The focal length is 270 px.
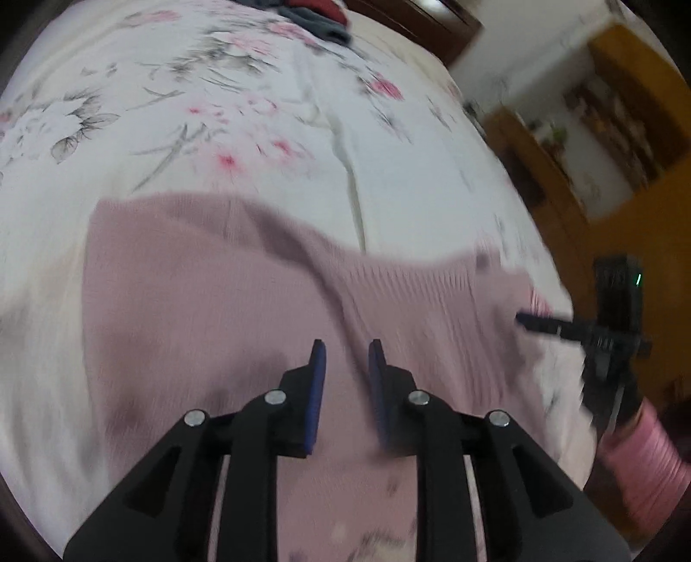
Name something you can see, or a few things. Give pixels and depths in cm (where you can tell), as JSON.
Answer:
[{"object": "pink sleeve", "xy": [643, 466]}, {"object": "flowered bedspread", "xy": [215, 108], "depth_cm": 19.0}, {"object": "pink knitted sweater", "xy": [268, 311], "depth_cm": 15.0}]

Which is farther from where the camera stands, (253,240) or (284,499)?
(253,240)

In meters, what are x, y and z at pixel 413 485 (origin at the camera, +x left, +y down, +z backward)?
(-0.049, 0.146, -0.145)

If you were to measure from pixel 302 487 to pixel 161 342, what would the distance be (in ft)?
0.351

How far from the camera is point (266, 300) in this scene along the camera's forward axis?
15.2 cm

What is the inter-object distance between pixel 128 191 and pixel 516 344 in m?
0.428

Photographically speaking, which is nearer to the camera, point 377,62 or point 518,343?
point 518,343

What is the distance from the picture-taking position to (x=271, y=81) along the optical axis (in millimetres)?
262

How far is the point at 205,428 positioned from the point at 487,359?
0.271 m

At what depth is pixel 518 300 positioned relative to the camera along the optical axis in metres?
0.342

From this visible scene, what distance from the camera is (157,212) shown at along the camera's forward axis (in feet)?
0.414

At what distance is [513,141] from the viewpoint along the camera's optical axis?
1.494 meters

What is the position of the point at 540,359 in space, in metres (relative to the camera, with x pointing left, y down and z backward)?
(-0.304, 0.118, -0.317)

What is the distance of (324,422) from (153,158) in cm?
21.3

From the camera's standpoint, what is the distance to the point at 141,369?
0.094 metres

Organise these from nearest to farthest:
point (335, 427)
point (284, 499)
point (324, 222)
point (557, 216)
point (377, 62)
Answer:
point (284, 499)
point (335, 427)
point (324, 222)
point (377, 62)
point (557, 216)

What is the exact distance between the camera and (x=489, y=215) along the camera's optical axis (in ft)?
1.325

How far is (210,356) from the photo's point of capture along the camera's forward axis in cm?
11.9
